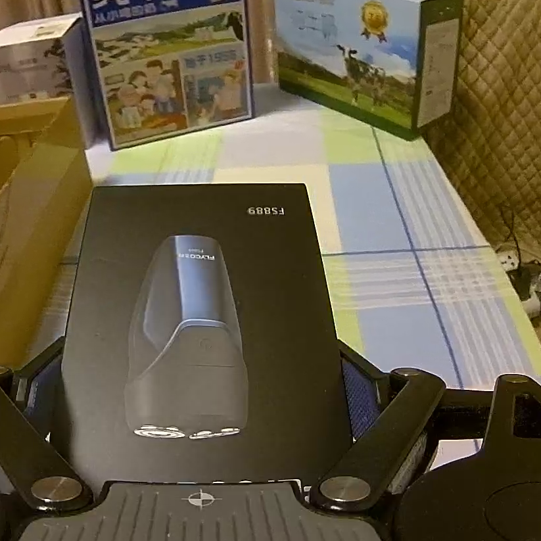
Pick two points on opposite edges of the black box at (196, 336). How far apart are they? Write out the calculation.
Actual size ≈ 6.8 cm
Endpoints: (65, 339), (334, 333)
Size in pixels = √((334 − 65)² + (339 − 333)²) = 269 px
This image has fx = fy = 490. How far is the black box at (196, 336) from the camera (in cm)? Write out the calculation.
Depth = focal length × actual size / size in pixels = 490 × 6.8 / 269 = 12.4 cm
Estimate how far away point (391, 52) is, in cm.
59.7
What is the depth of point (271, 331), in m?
0.12
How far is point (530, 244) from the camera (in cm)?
86.0
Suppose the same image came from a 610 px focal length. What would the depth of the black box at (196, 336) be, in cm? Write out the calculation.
Depth = focal length × actual size / size in pixels = 610 × 6.8 / 269 = 15.4 cm
